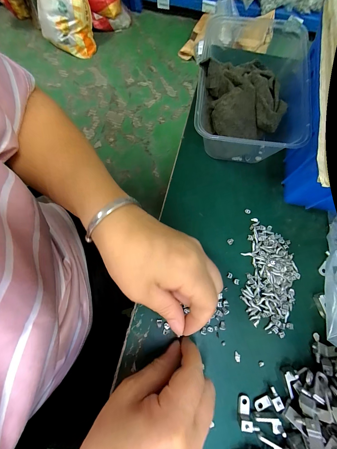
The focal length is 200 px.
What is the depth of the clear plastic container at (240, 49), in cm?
23.3
